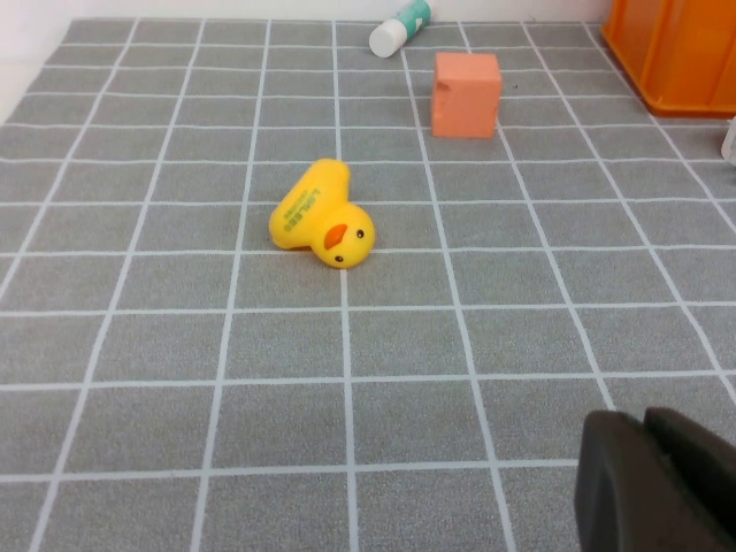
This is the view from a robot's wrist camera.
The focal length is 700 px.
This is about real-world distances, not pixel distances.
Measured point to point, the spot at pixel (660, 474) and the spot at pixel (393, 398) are 17.9 cm apart.
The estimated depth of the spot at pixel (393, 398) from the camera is 26.5 cm.
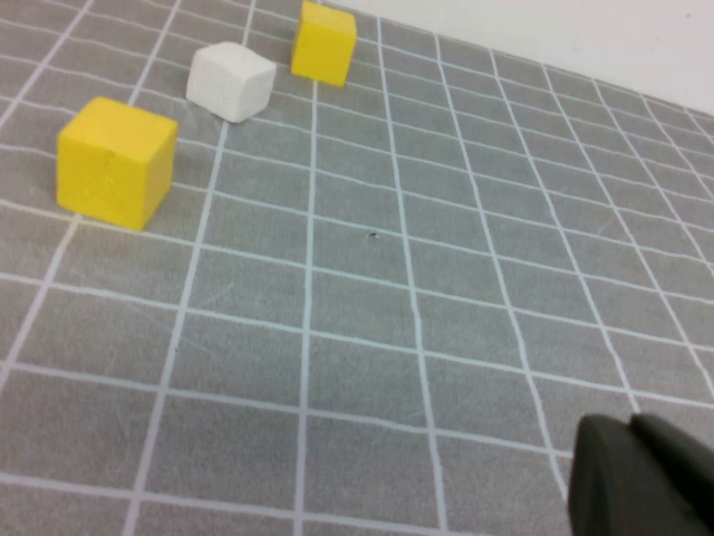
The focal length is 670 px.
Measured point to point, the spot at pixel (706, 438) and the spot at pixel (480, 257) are 12.1 cm apart.
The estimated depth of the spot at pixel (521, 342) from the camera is 28.5 cm.
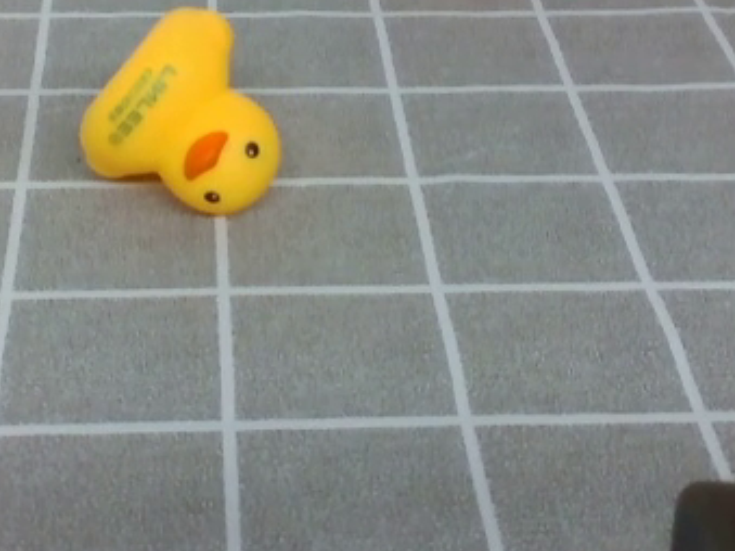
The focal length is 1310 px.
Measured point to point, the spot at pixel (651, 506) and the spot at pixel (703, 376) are 4.0 cm apart.
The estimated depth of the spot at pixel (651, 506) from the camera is 26.3 cm.
